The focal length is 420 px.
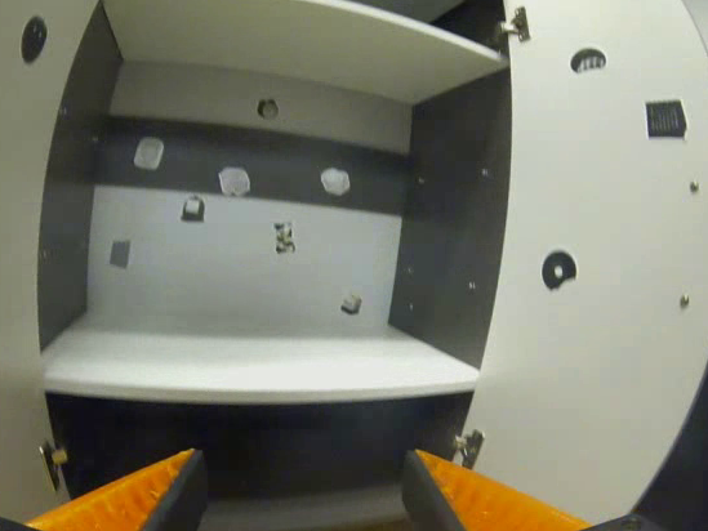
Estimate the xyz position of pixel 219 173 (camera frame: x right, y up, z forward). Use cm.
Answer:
(-18.9, 15.2, 55.5)

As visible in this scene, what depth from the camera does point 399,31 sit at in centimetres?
40.6

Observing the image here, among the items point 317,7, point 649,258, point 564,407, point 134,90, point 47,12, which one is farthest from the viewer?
point 134,90

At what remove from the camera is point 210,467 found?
0.437 meters

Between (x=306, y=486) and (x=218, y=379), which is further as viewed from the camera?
(x=306, y=486)

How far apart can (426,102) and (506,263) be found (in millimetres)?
357

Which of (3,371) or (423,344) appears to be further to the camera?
(423,344)

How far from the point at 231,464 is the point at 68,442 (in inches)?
8.45

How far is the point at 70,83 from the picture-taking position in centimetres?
28.2

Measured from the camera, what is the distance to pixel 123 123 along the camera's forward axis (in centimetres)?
49.3

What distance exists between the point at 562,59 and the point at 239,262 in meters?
0.517

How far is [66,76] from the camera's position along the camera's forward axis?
23.4cm

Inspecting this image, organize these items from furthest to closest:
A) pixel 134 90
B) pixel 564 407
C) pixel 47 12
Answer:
pixel 134 90 → pixel 564 407 → pixel 47 12

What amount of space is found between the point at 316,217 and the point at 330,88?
238mm

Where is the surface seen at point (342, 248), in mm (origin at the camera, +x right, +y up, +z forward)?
(-17, 31, 634)

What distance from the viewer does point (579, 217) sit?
0.336 metres

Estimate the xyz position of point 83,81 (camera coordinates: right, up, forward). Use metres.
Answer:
(-0.278, 0.227, 0.326)

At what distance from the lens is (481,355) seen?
44.4 centimetres

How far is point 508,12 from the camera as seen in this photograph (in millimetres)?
415

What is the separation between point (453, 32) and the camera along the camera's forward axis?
20.98 inches

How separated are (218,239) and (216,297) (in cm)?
9.7

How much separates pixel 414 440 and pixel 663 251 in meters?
0.432

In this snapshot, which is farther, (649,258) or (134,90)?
(134,90)
